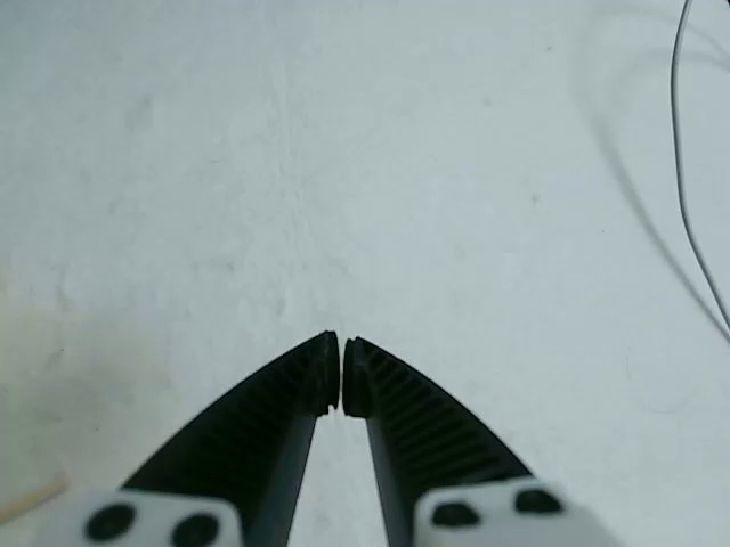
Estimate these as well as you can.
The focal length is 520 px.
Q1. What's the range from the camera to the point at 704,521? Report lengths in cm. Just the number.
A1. 26.5

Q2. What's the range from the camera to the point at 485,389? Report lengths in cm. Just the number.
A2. 27.3

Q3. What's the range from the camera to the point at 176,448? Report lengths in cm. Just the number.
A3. 9.1

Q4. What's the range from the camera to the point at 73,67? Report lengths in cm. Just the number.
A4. 30.4

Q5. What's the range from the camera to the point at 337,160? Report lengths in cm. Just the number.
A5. 30.7

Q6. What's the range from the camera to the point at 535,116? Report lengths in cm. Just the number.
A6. 33.6

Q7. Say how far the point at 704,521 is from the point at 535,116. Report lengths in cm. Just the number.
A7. 24.7

